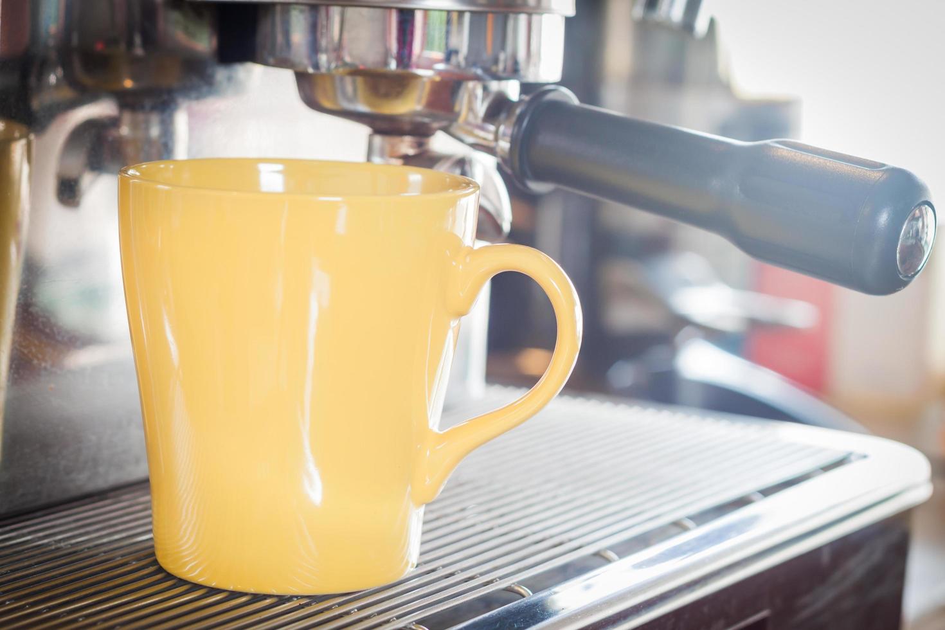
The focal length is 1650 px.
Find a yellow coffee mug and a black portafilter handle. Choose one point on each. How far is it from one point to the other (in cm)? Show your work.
Yellow coffee mug: pixel (307, 362), depth ≈ 38.2 cm
Black portafilter handle: pixel (735, 189), depth ≈ 40.8 cm
Offset in the image plane ≈ 11.2 cm
Depth offset = 40.8 − 38.2 = 2.6 cm
Total distance = √(offset in the image plane² + depth offset²) = √(11.2² + 2.6²) = 11.5 cm
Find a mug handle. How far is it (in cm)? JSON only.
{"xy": [539, 394], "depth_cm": 40.6}
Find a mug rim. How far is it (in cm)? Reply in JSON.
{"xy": [450, 191], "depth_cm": 39.7}
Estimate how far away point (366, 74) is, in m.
0.441
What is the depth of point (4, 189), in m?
0.433
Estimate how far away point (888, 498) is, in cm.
49.9
